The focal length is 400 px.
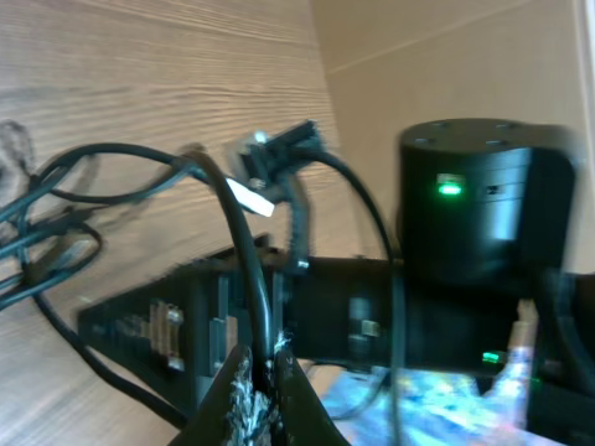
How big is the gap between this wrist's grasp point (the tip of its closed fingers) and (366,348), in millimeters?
116

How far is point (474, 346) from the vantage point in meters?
0.192

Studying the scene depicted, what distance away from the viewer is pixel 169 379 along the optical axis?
17.6 centimetres

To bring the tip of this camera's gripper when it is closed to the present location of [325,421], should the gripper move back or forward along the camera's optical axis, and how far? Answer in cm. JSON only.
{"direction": "back", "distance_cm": 3.4}

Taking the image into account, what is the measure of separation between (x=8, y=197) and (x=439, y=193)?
36.0cm

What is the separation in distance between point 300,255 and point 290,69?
61.0 centimetres

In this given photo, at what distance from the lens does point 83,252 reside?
1.285 feet

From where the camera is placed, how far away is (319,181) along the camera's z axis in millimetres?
787

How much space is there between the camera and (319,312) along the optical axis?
0.201m

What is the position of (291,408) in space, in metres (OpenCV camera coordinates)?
(-0.001, 0.030, 0.064)

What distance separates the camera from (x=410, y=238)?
0.186 meters

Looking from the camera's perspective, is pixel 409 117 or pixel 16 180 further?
pixel 409 117

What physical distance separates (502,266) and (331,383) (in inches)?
25.29

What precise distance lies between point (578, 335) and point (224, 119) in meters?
0.511

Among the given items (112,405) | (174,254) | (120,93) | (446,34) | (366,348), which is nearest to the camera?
(366,348)

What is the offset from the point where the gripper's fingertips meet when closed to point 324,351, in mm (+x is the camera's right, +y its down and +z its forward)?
(21, 31, 109)

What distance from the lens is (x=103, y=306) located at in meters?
0.193

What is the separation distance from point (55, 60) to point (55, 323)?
0.261 metres

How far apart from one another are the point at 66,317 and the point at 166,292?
0.266 meters

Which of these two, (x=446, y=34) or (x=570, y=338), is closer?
(x=570, y=338)

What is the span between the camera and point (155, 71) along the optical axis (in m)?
0.489

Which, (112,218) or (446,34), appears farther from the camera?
(446,34)

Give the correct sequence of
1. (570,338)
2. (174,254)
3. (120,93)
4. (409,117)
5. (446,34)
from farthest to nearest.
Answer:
(409,117) → (446,34) → (174,254) → (120,93) → (570,338)

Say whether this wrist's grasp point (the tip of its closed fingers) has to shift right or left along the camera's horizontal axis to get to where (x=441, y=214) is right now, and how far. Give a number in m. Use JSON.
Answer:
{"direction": "right", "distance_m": 0.067}

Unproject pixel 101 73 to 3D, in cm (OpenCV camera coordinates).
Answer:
(-21.7, -16.5, 42.8)

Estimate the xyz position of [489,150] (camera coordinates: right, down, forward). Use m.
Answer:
(0.073, -0.028, 0.160)

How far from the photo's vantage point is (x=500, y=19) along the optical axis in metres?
0.677
